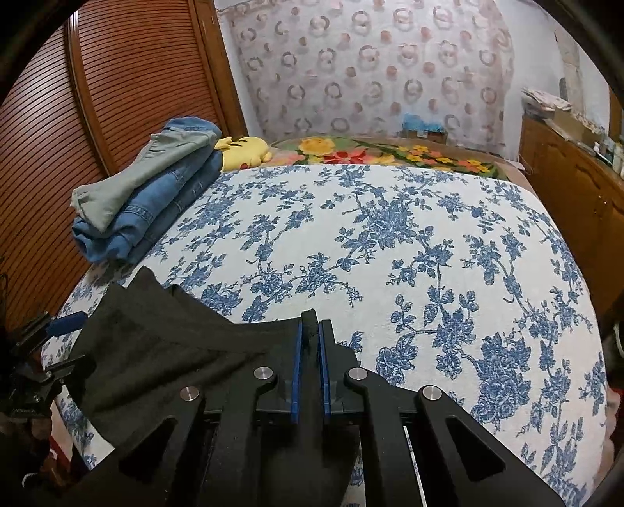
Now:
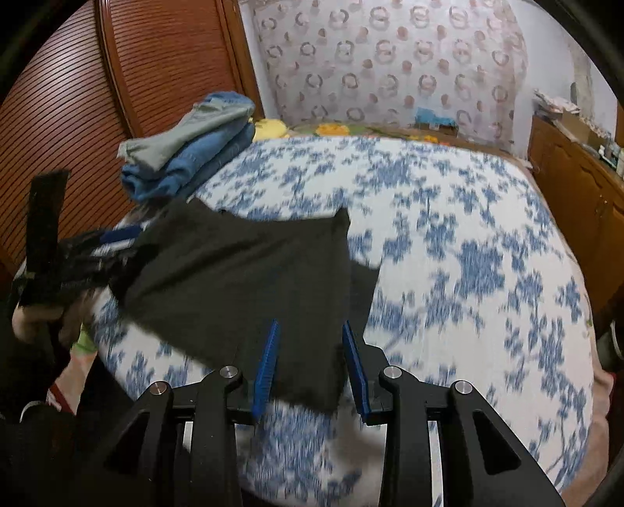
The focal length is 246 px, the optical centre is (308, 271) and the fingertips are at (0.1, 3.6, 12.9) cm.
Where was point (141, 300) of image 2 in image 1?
[93, 416]
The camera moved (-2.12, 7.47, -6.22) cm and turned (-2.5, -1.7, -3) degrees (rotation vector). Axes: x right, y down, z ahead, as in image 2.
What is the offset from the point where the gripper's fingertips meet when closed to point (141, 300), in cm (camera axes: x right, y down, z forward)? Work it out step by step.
In image 1: (93, 416)
Lens distortion: too large to triangulate
Depth by eye ≈ 19.3 cm
Right of the camera ≈ -15.8 cm
Down from the camera ≈ 2.7 cm
Offset = (right, down, depth) - fingertips = (-15.8, 2.7, 19.3) - (0.1, 3.6, 12.9) = (-15.9, -0.9, 6.4) cm
Would the fingertips close on that exact spot? no
